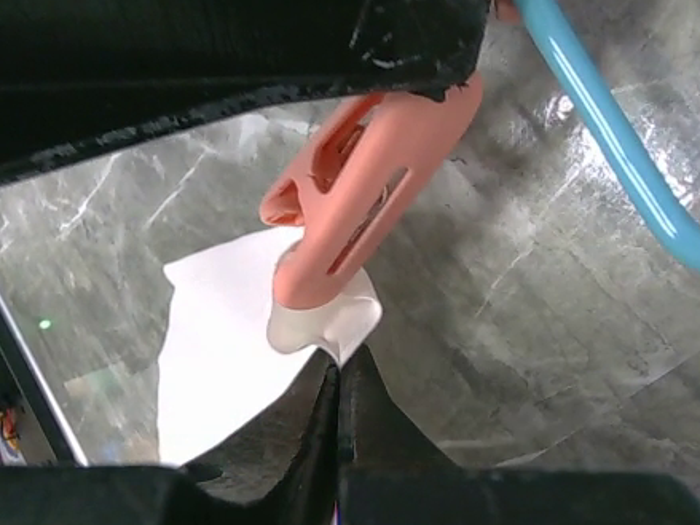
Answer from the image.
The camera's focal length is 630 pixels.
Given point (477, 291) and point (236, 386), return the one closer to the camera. point (477, 291)
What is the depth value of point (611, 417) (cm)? 12.0
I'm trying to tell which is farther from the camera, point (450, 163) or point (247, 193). point (247, 193)
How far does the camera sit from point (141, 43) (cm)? 7.7
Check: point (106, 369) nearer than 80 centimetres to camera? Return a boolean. true
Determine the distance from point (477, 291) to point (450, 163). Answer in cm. 2.8
